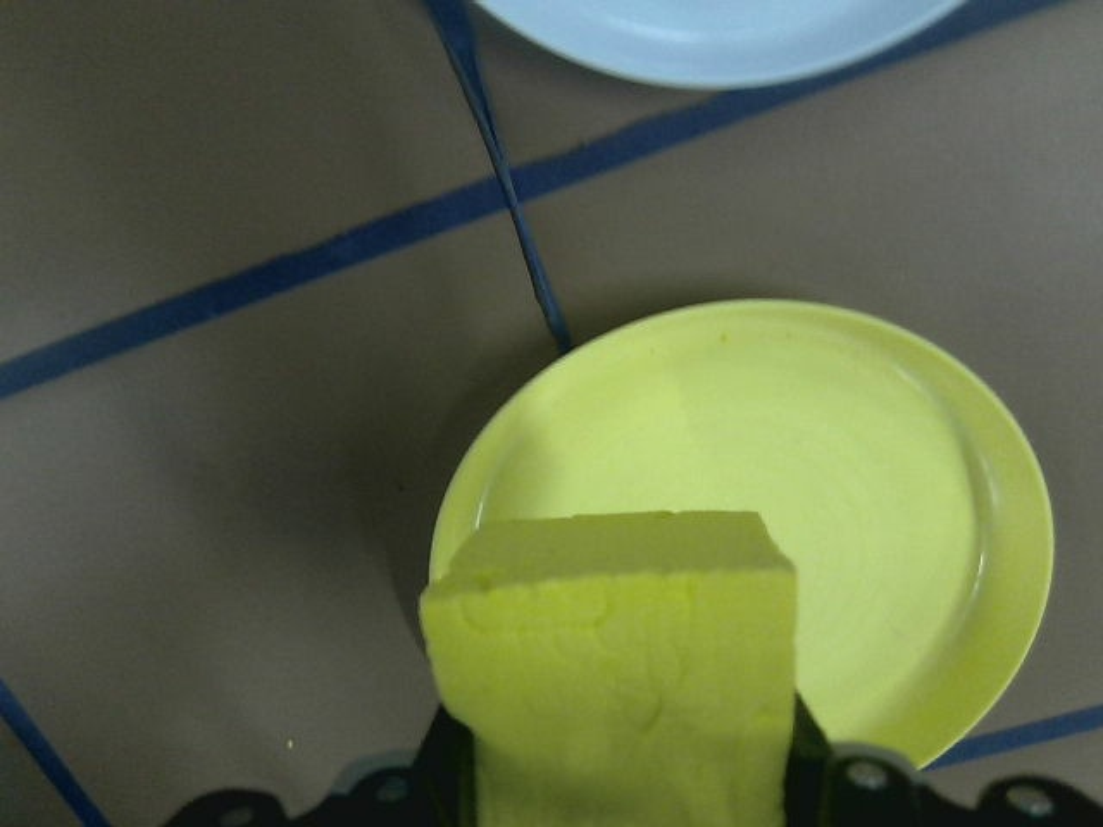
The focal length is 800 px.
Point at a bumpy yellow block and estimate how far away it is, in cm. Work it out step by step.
Location: (610, 653)
Endpoints: (433, 669), (793, 669)
Apparent size = 793 - 433 = 360 px
Actual size ≈ 5.8 cm
Depth = focal length × actual size / apparent size = 800 × 5.8 / 360 = 12.9 cm
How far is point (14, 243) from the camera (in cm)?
23.1
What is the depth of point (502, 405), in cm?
24.7
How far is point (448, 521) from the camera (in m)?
0.253
